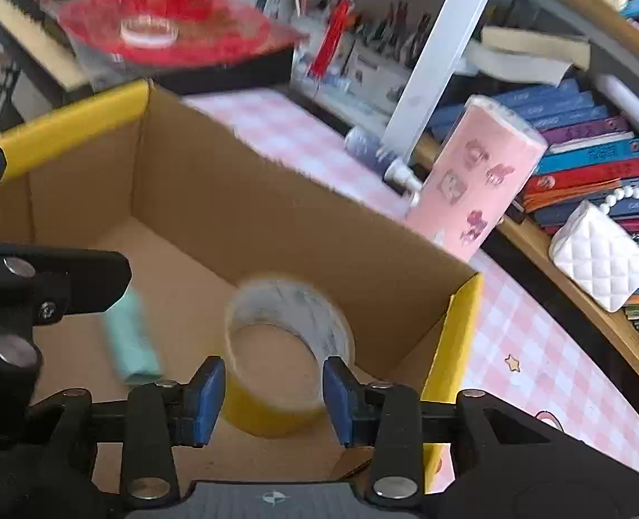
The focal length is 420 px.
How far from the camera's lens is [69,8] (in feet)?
1.513

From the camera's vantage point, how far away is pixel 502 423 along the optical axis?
3.06 inches

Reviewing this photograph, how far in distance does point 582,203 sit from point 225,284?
1.370 ft

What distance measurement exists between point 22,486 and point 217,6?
2.346 feet

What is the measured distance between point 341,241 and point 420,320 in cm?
6.6

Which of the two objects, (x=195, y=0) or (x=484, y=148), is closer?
(x=484, y=148)

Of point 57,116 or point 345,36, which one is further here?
point 345,36

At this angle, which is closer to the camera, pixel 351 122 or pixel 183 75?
pixel 183 75

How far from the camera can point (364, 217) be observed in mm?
227

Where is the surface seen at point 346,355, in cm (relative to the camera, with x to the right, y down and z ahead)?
(1.7, 5.7, 24.6)

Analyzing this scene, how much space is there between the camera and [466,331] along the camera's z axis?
0.180 m

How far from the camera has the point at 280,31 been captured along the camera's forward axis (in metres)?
0.570

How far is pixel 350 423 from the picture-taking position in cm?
8.9

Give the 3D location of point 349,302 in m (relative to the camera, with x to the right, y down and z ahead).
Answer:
(0.019, 0.026, 0.258)

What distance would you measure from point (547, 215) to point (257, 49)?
44.4cm

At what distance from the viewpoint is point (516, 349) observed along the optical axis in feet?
1.250

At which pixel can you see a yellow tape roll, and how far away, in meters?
(286,349), 0.278 meters

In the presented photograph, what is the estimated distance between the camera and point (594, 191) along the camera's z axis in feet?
1.391
